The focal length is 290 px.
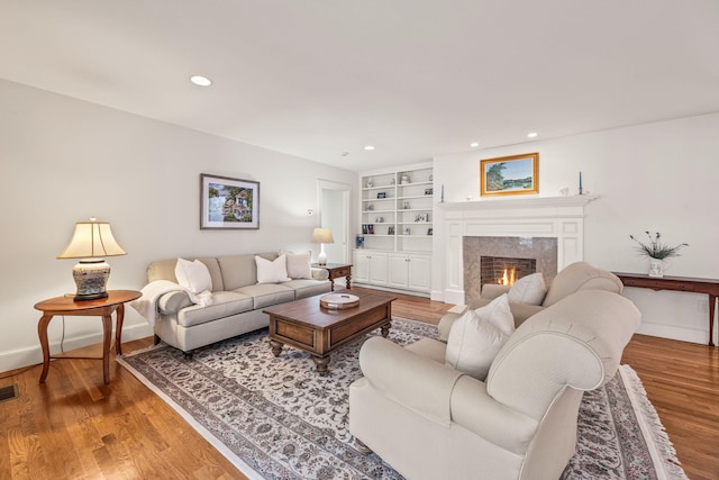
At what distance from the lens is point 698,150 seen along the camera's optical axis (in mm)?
3334

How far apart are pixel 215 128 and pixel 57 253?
2.08 meters

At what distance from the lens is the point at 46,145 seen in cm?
275

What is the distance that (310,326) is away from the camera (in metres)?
2.48

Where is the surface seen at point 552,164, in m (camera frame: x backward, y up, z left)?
(-4.16, 1.06, -2.72)

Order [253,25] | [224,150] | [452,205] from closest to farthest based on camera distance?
1. [253,25]
2. [224,150]
3. [452,205]

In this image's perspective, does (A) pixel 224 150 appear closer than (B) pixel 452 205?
Yes

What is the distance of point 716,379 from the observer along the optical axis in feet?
8.19

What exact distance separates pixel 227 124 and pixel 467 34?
2839mm

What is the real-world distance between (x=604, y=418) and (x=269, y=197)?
453cm

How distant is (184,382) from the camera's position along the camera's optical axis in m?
2.38

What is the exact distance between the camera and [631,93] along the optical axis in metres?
2.74

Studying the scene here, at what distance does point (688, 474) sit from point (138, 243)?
472 cm

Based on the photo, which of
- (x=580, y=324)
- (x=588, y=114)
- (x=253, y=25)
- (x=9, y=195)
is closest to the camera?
(x=580, y=324)

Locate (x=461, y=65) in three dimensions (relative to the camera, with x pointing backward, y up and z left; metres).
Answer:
(-2.28, 1.35, -0.79)

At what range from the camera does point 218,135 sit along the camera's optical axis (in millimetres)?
4023

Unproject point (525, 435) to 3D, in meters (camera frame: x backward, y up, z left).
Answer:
(-0.98, -0.65, -0.55)

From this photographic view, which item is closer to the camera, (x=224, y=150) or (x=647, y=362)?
(x=647, y=362)

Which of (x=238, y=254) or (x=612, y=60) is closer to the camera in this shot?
(x=612, y=60)

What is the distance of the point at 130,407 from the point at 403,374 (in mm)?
2063

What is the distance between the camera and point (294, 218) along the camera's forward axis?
5117 millimetres

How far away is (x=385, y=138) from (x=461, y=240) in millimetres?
2089

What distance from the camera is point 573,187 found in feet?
13.2
